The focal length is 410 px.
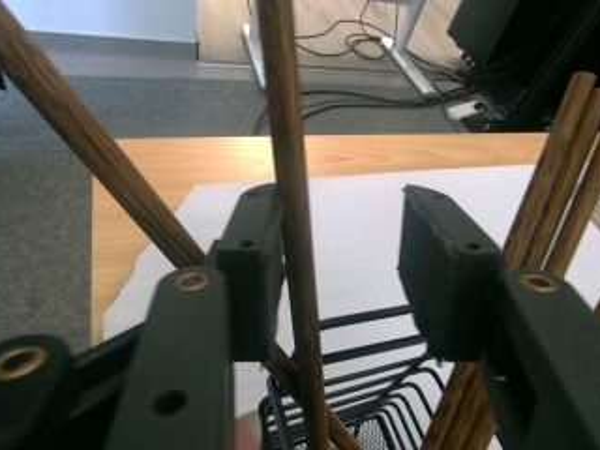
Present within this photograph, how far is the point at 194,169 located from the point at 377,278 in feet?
0.607

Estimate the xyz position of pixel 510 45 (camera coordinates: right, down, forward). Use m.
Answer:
(0.911, -0.774, 1.707)

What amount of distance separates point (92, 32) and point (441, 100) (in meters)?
1.454

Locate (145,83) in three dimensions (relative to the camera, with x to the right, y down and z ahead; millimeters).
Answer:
(-556, -511, 1483)

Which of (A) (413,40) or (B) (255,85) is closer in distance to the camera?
(B) (255,85)

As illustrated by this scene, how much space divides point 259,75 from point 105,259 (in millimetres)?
1472

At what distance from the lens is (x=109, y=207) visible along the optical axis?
1.062 ft

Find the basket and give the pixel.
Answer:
[370, 394]

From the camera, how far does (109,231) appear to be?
0.309 m

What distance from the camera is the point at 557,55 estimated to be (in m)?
1.425

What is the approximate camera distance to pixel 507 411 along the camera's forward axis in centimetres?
6.9

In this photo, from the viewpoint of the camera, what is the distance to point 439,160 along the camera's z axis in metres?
0.448

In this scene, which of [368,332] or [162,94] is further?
[162,94]

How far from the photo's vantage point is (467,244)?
79 mm

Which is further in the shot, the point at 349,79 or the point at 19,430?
the point at 349,79

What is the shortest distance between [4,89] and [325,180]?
106.7cm

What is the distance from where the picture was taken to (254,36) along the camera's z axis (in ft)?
5.766

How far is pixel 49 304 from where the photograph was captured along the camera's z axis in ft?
2.952
